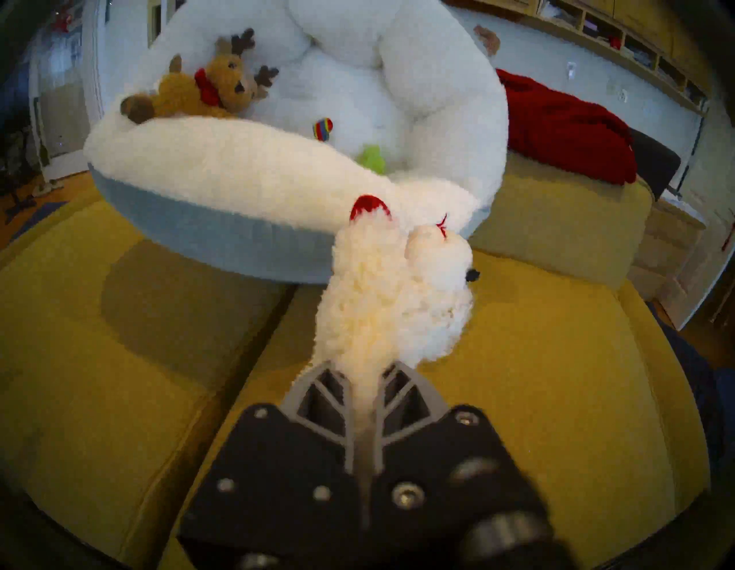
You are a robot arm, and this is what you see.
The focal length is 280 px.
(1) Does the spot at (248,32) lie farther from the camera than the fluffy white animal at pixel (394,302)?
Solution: Yes.
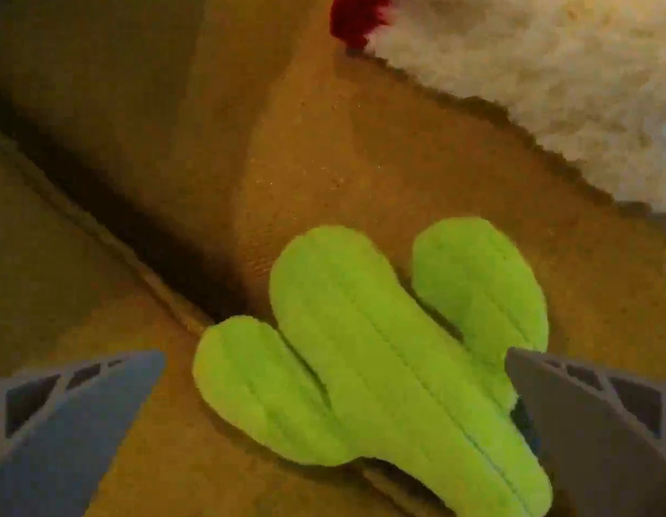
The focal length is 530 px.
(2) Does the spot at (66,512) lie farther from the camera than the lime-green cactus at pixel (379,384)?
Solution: No.
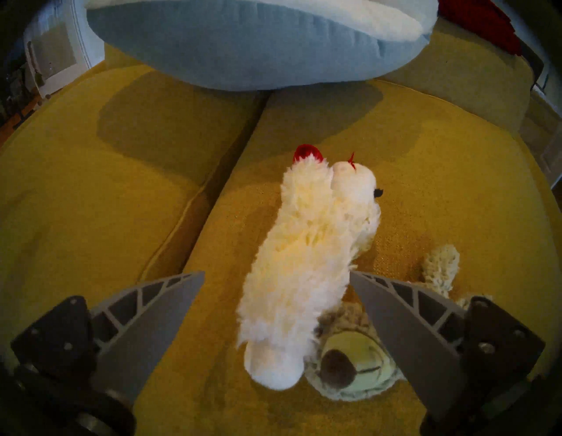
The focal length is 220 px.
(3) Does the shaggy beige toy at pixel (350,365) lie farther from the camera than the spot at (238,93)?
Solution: No.
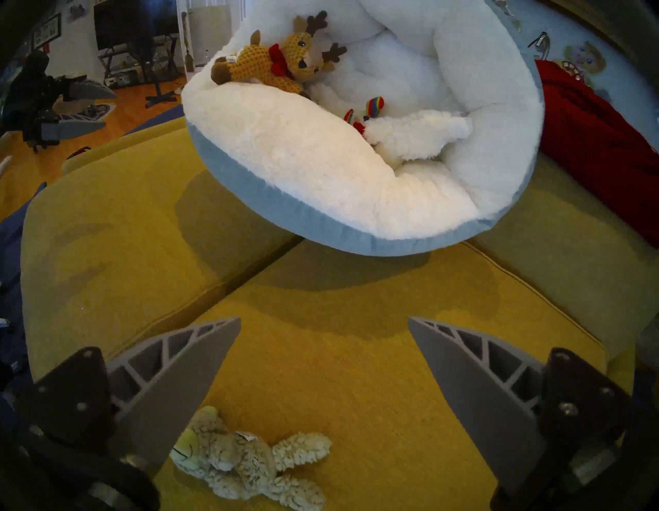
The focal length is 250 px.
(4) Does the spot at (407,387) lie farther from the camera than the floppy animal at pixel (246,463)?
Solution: Yes.
